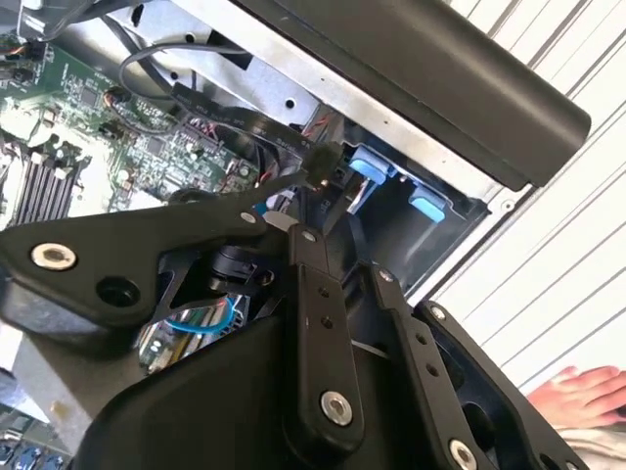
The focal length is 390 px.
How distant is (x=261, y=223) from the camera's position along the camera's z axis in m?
0.118

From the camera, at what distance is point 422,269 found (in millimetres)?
192

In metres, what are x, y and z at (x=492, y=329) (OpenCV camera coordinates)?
(0.184, 0.098, 0.391)

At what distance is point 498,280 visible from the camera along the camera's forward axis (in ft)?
1.194

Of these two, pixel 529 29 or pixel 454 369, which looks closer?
pixel 454 369

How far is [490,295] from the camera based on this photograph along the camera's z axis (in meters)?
0.372

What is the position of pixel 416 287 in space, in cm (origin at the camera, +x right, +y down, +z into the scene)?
(5.1, 2.6, 18.7)

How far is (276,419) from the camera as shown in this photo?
0.222 ft

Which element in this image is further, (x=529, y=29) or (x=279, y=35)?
(x=529, y=29)

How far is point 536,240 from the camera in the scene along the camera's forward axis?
342 millimetres

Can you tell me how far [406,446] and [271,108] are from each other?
18.4 cm

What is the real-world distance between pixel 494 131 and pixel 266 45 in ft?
0.291

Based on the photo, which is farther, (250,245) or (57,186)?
(57,186)

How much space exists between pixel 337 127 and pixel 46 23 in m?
0.125

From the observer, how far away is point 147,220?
0.299 ft

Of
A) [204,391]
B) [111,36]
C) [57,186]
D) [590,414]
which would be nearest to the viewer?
[204,391]

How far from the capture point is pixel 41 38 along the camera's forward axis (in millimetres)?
157

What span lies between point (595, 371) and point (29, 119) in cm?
73.3

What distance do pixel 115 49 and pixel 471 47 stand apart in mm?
269

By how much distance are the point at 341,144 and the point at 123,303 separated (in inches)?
4.63

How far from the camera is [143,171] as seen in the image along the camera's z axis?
32.5cm

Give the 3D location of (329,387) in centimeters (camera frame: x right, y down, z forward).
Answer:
(0.3, 2.8, 7.1)

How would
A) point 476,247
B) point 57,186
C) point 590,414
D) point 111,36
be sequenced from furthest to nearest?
point 590,414
point 57,186
point 111,36
point 476,247
